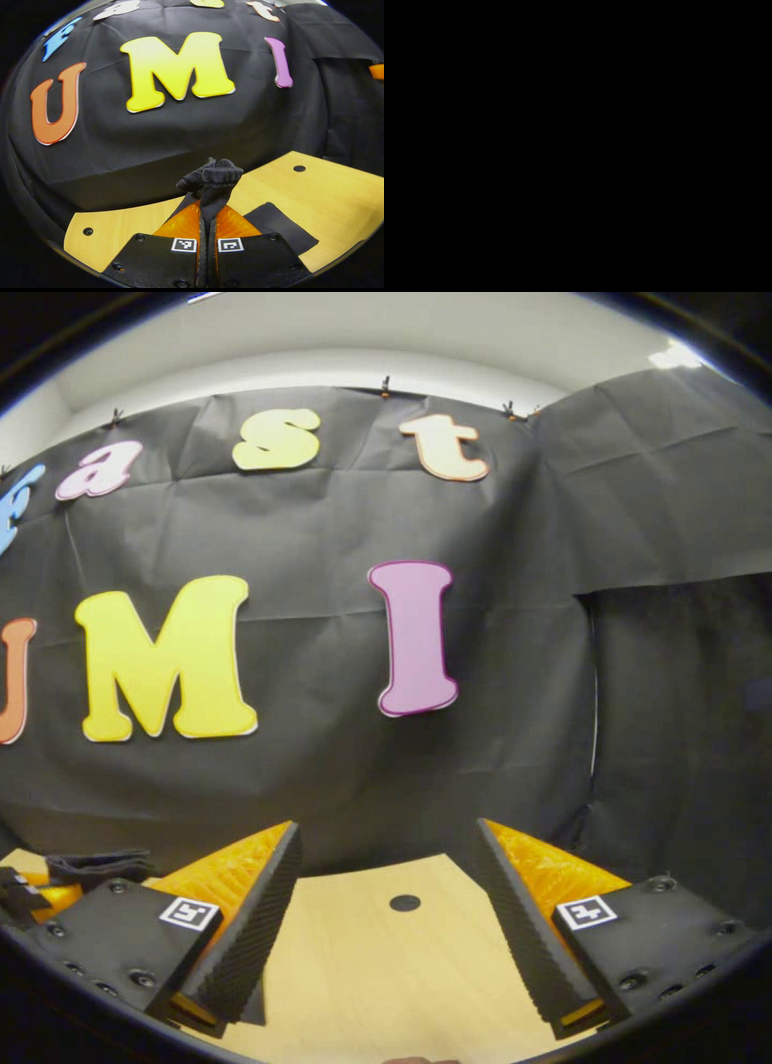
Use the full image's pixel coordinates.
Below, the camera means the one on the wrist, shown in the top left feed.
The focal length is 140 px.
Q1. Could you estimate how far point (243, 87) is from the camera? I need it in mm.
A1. I'd say 463 millimetres.

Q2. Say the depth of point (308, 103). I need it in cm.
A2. Point (308, 103) sits about 56.6 centimetres away.

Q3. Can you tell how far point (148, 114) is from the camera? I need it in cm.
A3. Roughly 40.6 centimetres.

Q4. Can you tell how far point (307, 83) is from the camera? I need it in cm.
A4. The camera is 53.0 centimetres from point (307, 83).

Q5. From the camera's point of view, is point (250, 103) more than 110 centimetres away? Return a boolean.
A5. False

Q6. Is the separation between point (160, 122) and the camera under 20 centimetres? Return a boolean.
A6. False

